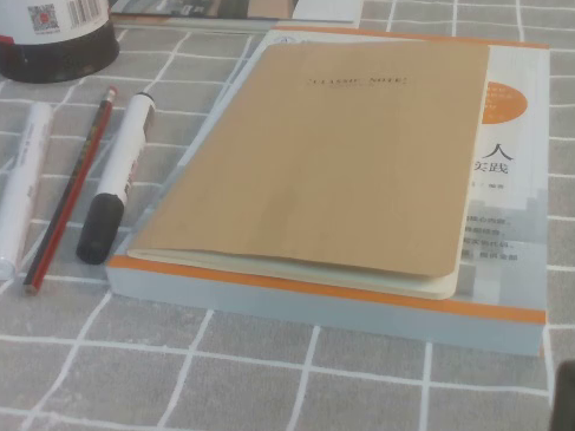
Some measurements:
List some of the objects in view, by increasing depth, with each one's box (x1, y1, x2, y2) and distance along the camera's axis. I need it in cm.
- thick book: [106, 27, 549, 354]; 29.0 cm
- red pencil: [24, 86, 117, 295]; 32.3 cm
- white marker: [77, 93, 155, 265]; 34.9 cm
- brown notebook: [129, 41, 489, 279]; 35.2 cm

